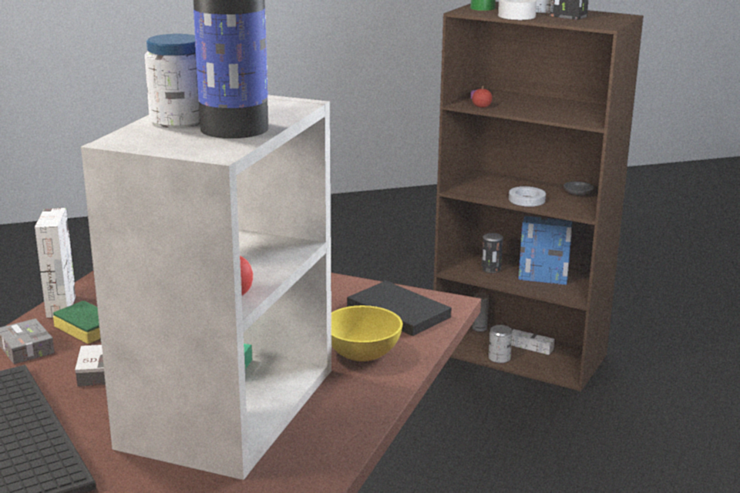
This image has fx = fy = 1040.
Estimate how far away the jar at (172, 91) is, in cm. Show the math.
True size ~ 12.1 cm
Opposite edges: (169, 34), (174, 128)
Apparent size = sqrt((174 - 169)**2 + (128 - 34)**2) = 94 px
Distance = focal length * true size / apparent size = 1040 * 12.1 / 94 = 133.9 cm
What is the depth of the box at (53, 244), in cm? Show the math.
True size ~ 17.3 cm
Opposite edges: (49, 209), (61, 308)
Apparent size = sqrt((61 - 49)**2 + (308 - 209)**2) = 100 px
Distance = focal length * true size / apparent size = 1040 * 17.3 / 100 = 179.9 cm
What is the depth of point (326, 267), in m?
1.56
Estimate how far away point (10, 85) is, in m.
4.43
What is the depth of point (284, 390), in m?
1.56
